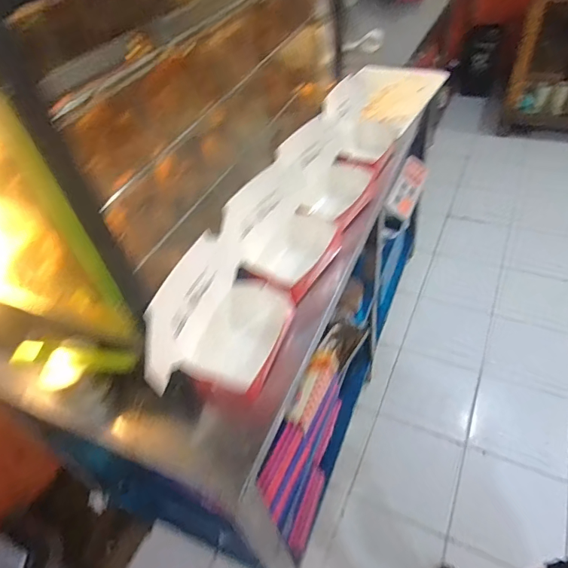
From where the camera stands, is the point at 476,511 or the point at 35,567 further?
the point at 476,511

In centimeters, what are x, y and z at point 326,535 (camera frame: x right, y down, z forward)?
(13.0, 76.7, 129.8)

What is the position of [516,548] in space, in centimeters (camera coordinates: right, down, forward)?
(69.7, 79.2, 127.5)

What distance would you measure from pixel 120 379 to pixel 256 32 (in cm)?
70.0

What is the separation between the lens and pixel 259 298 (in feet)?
2.521

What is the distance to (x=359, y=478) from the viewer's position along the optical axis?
1428 mm

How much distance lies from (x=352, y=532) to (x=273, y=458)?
736mm

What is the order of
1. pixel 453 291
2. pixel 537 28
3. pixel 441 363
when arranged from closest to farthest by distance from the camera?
pixel 441 363
pixel 453 291
pixel 537 28

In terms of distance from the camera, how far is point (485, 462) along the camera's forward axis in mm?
1461

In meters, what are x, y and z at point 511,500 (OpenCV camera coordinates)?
(0.741, 0.704, 1.383)

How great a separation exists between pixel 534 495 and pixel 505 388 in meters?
0.371

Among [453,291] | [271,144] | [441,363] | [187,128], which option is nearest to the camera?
[187,128]

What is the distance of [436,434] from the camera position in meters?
1.529

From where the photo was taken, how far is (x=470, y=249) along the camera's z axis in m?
2.006

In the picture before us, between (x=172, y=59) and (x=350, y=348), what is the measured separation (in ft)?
2.655

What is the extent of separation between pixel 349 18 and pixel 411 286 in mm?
1385

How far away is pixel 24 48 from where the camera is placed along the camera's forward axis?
58.1cm

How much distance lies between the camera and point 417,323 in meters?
1.916

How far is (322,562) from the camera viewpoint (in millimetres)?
1251

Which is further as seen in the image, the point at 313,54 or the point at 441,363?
the point at 441,363

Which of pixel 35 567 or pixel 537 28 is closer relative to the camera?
pixel 35 567

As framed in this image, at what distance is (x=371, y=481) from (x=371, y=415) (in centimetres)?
22.6

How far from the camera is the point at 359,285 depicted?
1189 millimetres
